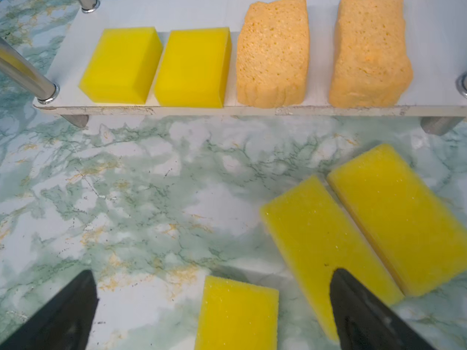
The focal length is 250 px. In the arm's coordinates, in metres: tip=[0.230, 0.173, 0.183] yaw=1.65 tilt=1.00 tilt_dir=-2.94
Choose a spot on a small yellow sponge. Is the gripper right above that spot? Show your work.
Small yellow sponge: pixel (235, 342)
Spot straight below the gripper: (242, 287)
Gap right in the picture ≈ -0.009 m
Gap up in the picture ≈ -0.039 m
Picture right, in the arm's axes = (cos(yaw), sin(yaw)) = (cos(1.65), sin(1.65)) = (-0.079, 0.997)
Picture up, in the arm's axes = (-sin(yaw), cos(yaw)) = (-0.997, -0.079)
Move = gap right × picture right + gap up × picture up = -0.009 × (-0.079, 0.997) + (-0.039) × (-0.997, -0.079) = (0.040, -0.006) m
Target = tip + move = (0.230, 0.173) + (0.040, -0.006) = (0.270, 0.167) m
Distance to move = √(0.040² + (-0.006)²) = 0.040 m
Lined up (within 0.02 m)? 0.040 ≥ 0.02, so no
